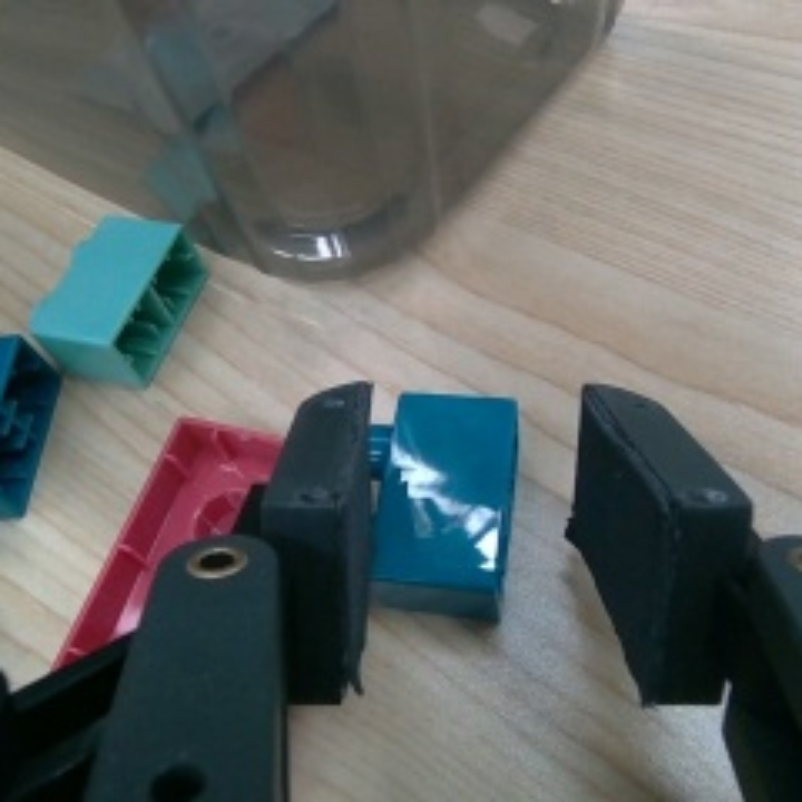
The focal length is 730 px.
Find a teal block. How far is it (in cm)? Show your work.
Location: (108, 315)
Opposite edges: (77, 373), (159, 224)
Size in the image = sqrt((159 - 77)^2 + (373 - 224)^2) = 170 px
Actual size: about 3.4 cm
Depth = focal length * actual size / size in the image = 730 * 3.4 / 170 = 14.6 cm
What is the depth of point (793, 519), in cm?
11.4
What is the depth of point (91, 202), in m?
0.18
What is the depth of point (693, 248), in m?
0.14
